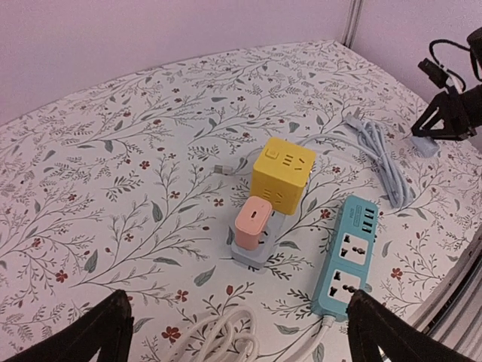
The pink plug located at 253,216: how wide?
2.8 cm.
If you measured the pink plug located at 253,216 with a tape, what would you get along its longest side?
5.6 cm.
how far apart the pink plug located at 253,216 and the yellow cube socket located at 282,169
6.0 cm.
